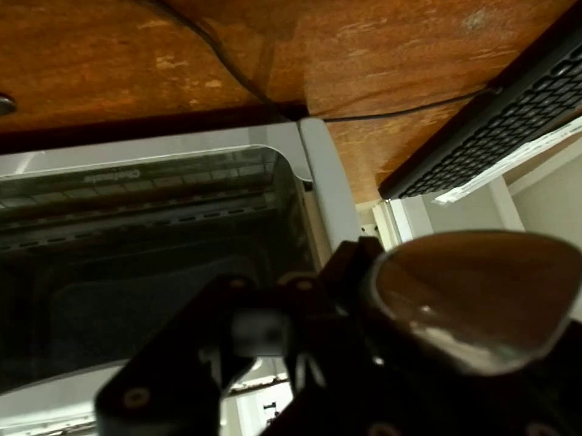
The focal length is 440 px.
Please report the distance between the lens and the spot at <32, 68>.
26.1 centimetres

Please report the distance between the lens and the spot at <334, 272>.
14.1 centimetres

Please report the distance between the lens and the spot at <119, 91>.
29.8 centimetres

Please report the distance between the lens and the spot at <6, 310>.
40.7 centimetres

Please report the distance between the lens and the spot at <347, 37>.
30.4 centimetres

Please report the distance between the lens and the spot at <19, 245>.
37.8 centimetres

